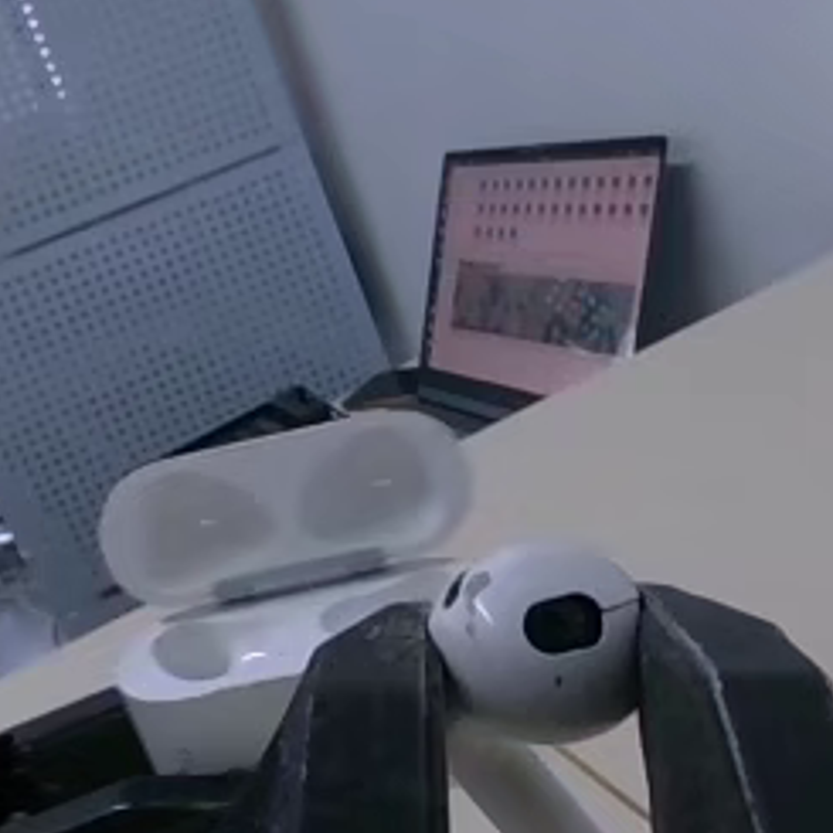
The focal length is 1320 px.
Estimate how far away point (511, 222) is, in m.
1.075
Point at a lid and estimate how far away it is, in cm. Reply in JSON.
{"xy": [338, 501], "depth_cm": 16.7}
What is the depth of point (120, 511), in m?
0.166
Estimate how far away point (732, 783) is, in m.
0.073
